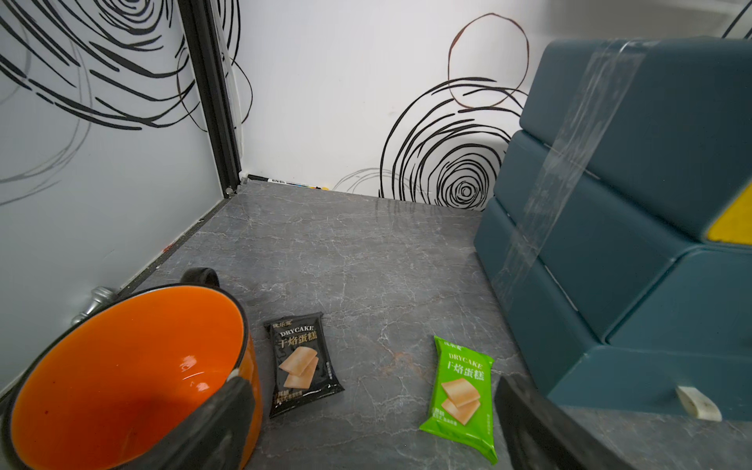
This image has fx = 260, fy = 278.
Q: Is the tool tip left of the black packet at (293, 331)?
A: no
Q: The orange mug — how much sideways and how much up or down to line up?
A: left 14.3 cm, then down 6.4 cm
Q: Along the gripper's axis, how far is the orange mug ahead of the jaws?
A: around 4.2 cm
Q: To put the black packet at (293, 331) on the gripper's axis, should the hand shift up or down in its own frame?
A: down
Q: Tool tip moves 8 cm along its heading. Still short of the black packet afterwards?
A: yes
